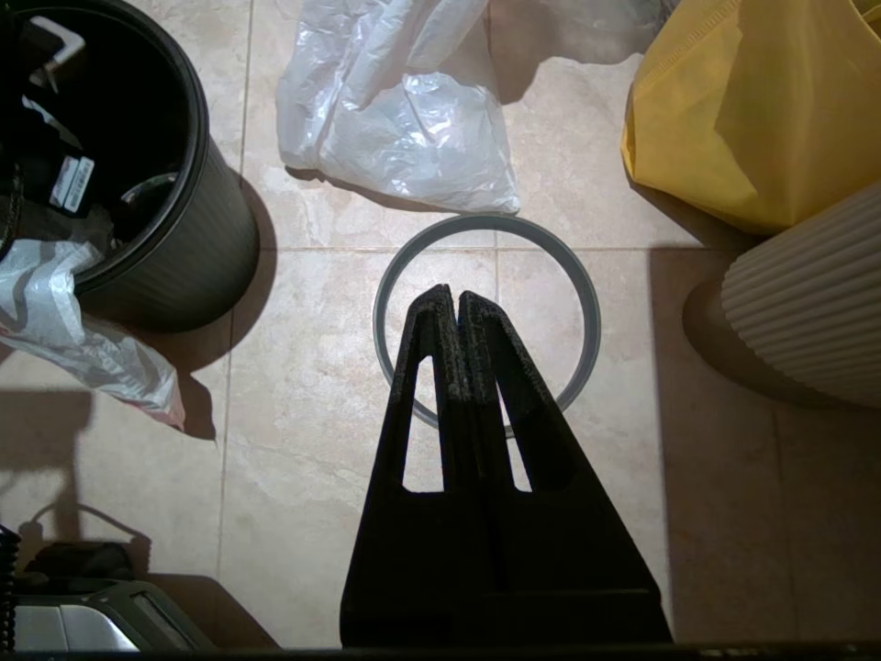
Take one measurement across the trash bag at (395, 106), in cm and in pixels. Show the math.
Real span ≈ 25.0 cm
Edges: (277, 106), (499, 106)
Span in pixels = 499 - 277 = 222 px
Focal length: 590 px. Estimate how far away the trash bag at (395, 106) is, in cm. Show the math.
Distance from the camera = focal length × real span / span in pixels = 590 × 25.0 / 222 = 66.4 cm
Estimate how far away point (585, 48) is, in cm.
71.9
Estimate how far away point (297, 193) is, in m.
0.697
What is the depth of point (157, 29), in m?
0.445
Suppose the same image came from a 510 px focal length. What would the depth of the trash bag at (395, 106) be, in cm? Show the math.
Distance from the camera = focal length × real span / span in pixels = 510 × 25.0 / 222 = 57.4 cm
